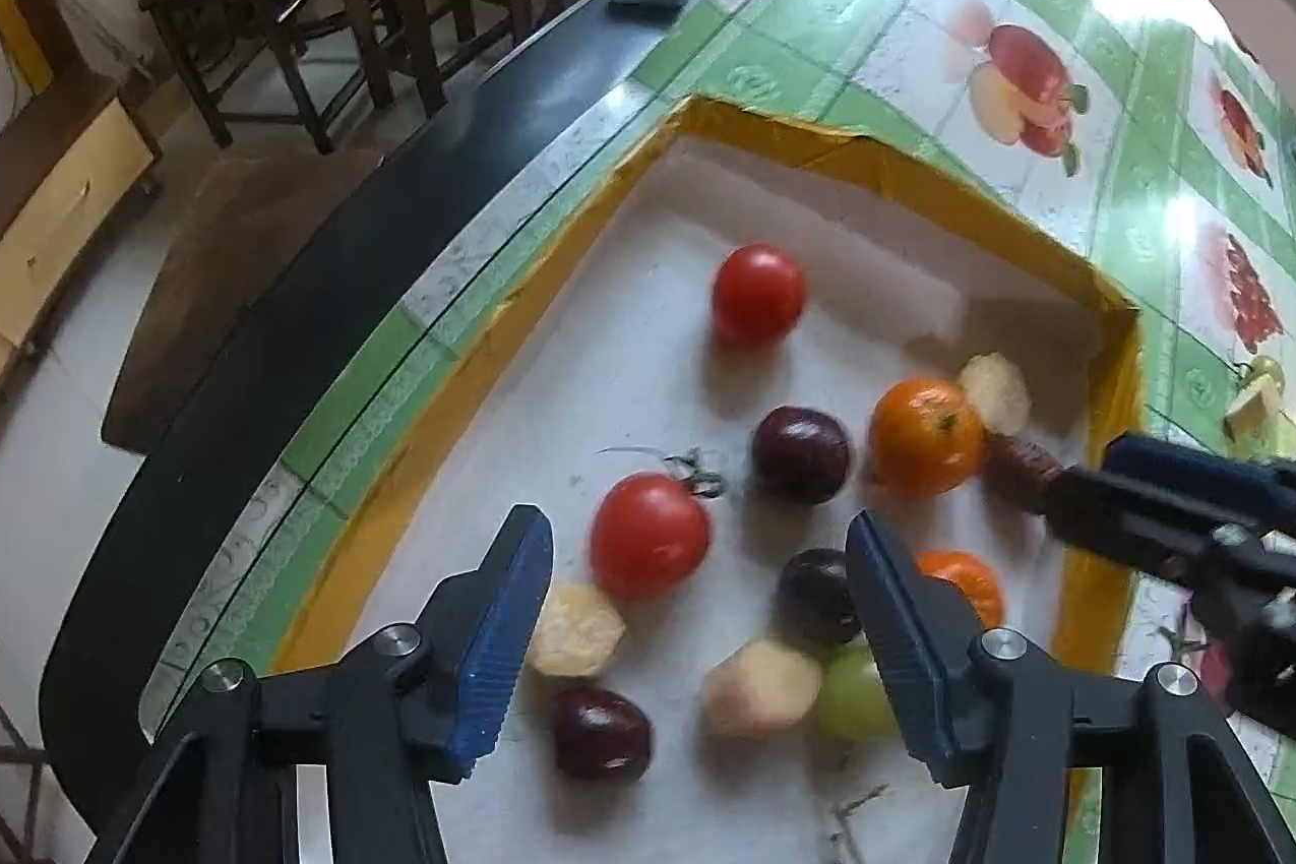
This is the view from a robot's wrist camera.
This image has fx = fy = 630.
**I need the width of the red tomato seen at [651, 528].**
3.0 centimeters.

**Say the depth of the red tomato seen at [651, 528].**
15.0 centimeters.

